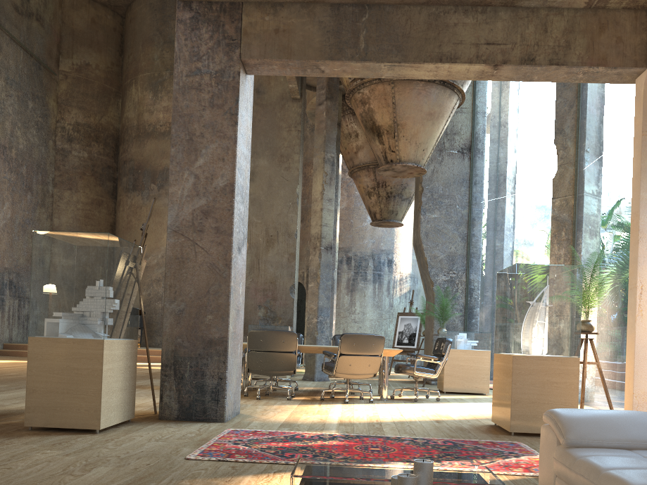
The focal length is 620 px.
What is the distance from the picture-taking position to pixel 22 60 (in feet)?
61.0

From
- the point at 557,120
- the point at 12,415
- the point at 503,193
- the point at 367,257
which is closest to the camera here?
the point at 12,415

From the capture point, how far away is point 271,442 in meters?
4.44

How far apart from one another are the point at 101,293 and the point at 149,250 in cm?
989

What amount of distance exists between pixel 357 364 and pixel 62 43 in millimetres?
17742

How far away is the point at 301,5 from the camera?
19.7 ft

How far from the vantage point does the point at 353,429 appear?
17.6 feet

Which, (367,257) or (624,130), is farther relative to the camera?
(367,257)

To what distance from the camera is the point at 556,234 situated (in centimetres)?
997

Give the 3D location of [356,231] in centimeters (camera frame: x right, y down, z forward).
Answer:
(102, -31, 1927)

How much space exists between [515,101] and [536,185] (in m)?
15.2

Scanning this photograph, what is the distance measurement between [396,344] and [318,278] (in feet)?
13.1

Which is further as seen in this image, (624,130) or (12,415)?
(624,130)

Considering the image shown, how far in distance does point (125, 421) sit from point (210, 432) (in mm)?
913

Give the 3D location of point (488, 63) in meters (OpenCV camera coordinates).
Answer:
(1.49, -1.59, 5.84)

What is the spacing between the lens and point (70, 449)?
395 centimetres

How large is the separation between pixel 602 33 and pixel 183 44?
378 centimetres

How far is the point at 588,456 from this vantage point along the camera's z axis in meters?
2.40

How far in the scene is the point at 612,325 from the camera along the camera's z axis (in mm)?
26592

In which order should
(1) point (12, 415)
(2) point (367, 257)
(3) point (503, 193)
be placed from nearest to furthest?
(1) point (12, 415) → (2) point (367, 257) → (3) point (503, 193)

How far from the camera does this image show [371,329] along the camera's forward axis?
18863 millimetres

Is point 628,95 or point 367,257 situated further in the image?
point 367,257

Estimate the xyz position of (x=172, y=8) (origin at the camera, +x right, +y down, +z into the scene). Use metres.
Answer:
(-4.73, -7.24, 20.69)
